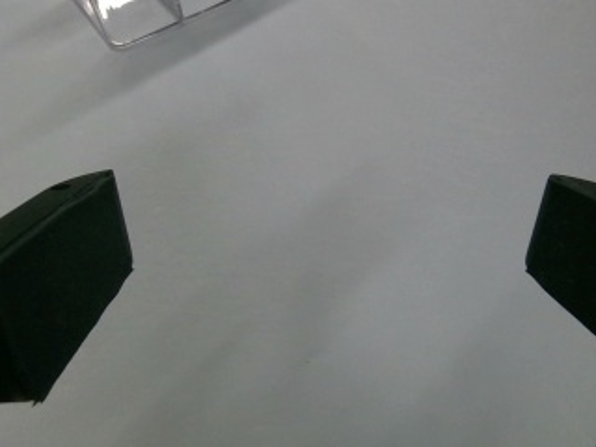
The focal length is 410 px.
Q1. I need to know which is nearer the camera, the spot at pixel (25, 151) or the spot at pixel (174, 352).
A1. the spot at pixel (174, 352)

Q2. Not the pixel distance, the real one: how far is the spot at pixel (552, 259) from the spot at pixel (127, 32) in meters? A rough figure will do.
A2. about 0.24m

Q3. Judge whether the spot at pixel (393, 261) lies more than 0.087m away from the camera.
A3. yes

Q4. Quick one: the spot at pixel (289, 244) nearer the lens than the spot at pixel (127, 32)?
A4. yes

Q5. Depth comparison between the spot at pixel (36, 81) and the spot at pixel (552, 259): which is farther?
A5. the spot at pixel (36, 81)

